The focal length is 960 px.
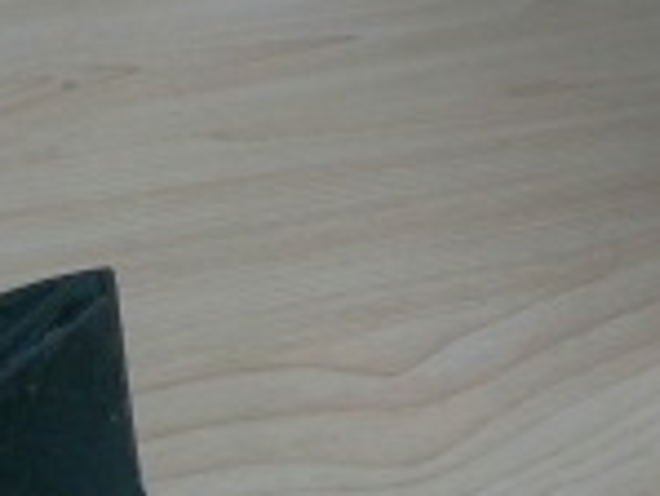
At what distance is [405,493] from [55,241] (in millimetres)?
120

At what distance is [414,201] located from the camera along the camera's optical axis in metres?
0.26

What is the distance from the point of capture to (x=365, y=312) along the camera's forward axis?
223 mm

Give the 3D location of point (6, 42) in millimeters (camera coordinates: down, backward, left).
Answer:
(-69, -351, 106)

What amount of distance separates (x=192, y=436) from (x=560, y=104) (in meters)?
0.16

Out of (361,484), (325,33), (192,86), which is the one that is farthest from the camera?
(325,33)

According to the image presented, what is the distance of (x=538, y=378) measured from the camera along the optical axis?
7.88 inches

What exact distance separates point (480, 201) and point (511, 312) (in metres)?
0.04

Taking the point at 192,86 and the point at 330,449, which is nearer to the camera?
the point at 330,449

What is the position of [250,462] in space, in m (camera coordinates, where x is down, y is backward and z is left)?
(0.042, -0.191, 0.015)

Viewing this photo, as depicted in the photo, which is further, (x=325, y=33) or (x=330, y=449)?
(x=325, y=33)

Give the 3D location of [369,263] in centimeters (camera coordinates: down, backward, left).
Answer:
(0.4, -23.8, -1.1)

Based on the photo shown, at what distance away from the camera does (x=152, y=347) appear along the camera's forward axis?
221 mm

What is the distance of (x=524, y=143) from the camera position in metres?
0.28

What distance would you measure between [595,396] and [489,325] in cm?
3.1

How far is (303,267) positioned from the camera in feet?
0.78

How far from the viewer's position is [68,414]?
0.291ft

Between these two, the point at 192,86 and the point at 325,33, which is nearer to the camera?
the point at 192,86

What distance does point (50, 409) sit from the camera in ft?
0.28

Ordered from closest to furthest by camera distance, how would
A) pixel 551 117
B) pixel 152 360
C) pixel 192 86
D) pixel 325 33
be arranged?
1. pixel 152 360
2. pixel 551 117
3. pixel 192 86
4. pixel 325 33

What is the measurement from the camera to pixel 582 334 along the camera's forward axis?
0.21 meters

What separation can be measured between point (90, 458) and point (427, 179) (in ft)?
0.60
